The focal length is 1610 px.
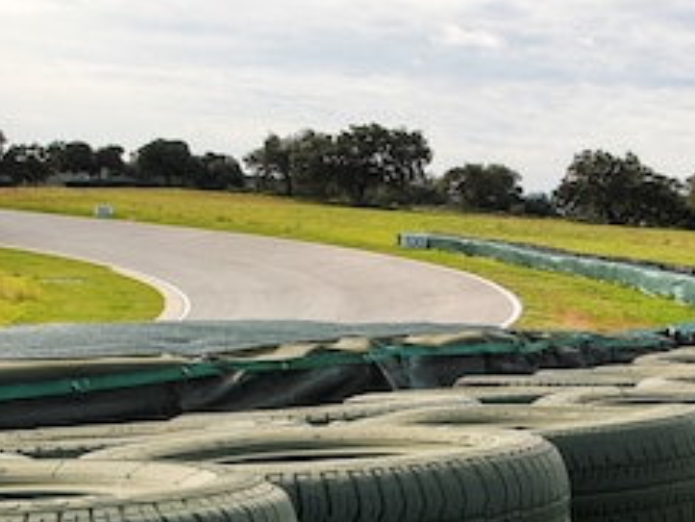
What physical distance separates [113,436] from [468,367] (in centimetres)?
571

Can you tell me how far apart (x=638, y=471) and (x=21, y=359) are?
14.9ft

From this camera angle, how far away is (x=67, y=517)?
2531mm

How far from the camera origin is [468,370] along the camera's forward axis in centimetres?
1008

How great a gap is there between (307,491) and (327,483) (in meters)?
0.05

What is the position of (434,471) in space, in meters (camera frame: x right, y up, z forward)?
(0.18, -0.43, 3.27)

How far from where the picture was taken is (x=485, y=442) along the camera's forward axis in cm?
363

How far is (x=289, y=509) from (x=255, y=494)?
0.07 m

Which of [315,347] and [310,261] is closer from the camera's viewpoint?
[315,347]

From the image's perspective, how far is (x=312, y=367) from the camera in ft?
30.0

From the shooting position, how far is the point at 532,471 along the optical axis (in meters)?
3.44

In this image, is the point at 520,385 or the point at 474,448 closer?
the point at 474,448

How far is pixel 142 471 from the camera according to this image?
331cm

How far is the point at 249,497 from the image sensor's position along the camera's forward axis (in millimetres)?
2772

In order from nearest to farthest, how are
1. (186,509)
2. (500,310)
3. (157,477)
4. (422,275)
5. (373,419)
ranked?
1. (186,509)
2. (157,477)
3. (373,419)
4. (500,310)
5. (422,275)

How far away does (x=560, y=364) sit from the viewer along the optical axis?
10.8 meters

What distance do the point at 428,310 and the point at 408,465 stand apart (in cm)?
2373

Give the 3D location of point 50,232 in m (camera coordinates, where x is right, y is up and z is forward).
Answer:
(-9.07, 0.86, 49.62)

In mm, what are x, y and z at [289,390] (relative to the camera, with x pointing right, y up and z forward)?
(-322, -726, 8976)

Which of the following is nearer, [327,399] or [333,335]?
[327,399]

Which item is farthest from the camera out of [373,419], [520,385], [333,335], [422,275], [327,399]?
[422,275]

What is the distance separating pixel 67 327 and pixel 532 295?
61.2 ft

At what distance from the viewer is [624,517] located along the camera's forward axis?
13.2 ft
